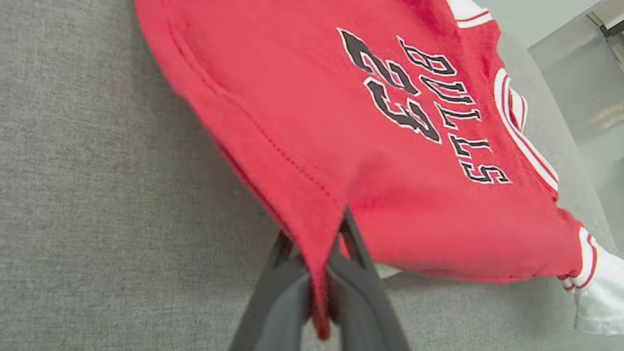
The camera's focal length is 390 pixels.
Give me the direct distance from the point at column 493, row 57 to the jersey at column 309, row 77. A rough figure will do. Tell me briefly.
About 30cm apart.
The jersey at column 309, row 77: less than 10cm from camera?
nope
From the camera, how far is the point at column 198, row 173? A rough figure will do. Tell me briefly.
Its depth is about 19cm.
